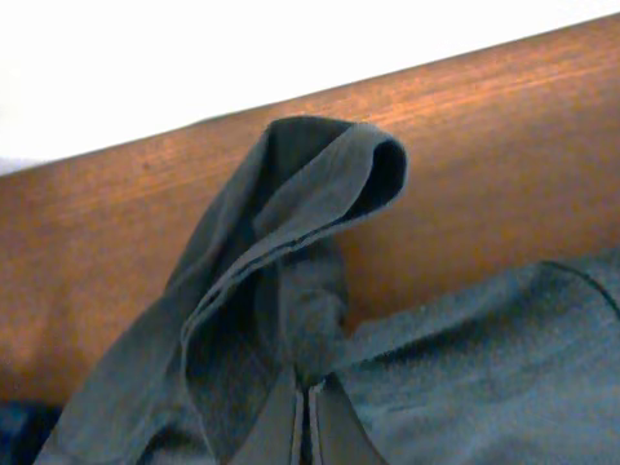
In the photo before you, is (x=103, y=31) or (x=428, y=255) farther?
(x=428, y=255)

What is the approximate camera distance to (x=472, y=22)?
0.628 ft

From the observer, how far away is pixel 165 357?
18.2 centimetres

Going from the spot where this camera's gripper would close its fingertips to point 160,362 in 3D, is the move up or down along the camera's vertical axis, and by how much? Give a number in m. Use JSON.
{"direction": "down", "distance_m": 0.023}

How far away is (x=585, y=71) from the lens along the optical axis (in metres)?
0.204

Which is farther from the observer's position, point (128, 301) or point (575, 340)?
point (128, 301)

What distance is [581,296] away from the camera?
0.175m

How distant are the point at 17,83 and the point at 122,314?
0.110 m

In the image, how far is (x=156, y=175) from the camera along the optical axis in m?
0.217

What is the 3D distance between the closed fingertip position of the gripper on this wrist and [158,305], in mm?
111

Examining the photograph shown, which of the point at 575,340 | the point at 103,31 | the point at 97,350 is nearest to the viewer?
the point at 103,31

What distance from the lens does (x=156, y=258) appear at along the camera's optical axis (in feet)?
0.685

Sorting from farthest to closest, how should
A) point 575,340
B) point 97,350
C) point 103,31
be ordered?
point 97,350 → point 575,340 → point 103,31

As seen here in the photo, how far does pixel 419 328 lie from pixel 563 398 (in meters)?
0.070

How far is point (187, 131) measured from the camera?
0.220 metres

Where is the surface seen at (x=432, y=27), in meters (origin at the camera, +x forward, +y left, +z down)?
(0.189, -0.055, -0.092)

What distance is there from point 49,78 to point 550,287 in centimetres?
22.2

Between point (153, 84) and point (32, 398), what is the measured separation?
16.1cm

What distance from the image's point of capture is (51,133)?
0.201m

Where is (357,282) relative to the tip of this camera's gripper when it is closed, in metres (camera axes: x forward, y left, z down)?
(0.101, -0.023, -0.011)

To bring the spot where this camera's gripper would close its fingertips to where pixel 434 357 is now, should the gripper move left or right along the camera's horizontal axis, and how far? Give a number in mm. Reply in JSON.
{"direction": "right", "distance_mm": 52}

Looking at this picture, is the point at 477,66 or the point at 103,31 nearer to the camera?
the point at 103,31

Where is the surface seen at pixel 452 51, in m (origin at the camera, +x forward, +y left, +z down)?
(0.209, -0.071, -0.091)

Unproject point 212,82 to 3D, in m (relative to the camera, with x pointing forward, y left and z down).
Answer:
(0.191, 0.045, -0.069)

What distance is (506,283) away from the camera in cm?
17.8

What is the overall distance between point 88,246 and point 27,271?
35 mm

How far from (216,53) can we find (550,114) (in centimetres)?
15.9
